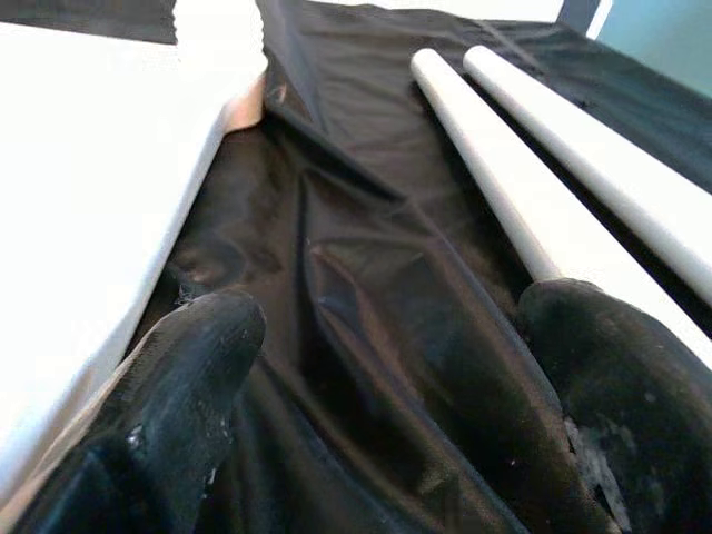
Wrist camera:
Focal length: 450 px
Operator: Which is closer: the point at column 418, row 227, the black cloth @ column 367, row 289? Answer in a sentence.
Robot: Between the point at column 418, row 227 and the black cloth @ column 367, row 289, the lens is nearest to the black cloth @ column 367, row 289.
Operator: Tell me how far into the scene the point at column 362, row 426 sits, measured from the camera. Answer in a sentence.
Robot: In camera coordinates, the point at column 362, row 426 has a depth of 11.9 centimetres.
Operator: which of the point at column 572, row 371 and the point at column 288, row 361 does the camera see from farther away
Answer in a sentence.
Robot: Seen from the camera, of the point at column 572, row 371 and the point at column 288, row 361 the further one is the point at column 288, row 361.
